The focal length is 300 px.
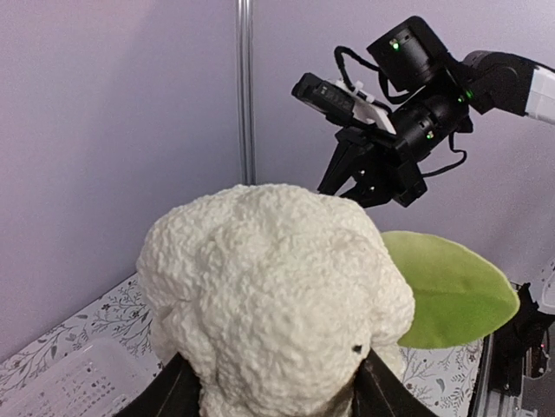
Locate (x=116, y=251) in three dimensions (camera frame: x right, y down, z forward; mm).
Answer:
(-342, 101, 573)

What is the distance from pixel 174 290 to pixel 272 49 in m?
0.71

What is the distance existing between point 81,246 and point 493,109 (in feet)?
2.80

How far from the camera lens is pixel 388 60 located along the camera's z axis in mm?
256

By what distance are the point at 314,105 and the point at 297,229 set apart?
18.2 centimetres

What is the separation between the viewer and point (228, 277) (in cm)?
7.6

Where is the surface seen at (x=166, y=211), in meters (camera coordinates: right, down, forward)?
(-0.257, 0.016, 0.667)

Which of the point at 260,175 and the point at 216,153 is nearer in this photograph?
the point at 216,153

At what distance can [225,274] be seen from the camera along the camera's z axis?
7.7 centimetres

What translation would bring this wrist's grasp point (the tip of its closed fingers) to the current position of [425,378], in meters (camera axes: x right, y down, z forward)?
(0.251, 0.237, 0.298)

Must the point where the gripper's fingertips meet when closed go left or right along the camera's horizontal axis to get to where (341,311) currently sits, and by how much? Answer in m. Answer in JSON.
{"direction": "right", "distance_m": 0.017}

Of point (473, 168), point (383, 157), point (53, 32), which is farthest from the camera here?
point (473, 168)

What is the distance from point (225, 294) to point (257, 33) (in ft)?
2.46

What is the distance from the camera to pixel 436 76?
0.25 m

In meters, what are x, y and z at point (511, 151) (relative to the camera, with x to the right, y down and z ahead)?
(0.475, -0.107, 0.457)

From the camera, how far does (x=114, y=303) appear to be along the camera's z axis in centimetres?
53.0

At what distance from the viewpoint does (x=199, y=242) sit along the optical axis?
0.09 m

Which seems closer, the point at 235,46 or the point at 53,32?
the point at 53,32

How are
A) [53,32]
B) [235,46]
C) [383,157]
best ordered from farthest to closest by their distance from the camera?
[235,46]
[53,32]
[383,157]

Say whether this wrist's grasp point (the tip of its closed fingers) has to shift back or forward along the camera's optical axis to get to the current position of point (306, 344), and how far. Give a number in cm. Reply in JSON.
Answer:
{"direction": "back", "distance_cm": 2.8}

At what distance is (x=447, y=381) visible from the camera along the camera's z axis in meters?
0.38

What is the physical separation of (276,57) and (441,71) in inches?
20.05

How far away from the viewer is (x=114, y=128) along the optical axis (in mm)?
492

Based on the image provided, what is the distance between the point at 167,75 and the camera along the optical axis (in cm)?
55.1

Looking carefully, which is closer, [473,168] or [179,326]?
[179,326]

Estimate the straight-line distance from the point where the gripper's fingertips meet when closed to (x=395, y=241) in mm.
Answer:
69

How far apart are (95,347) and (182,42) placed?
634 millimetres
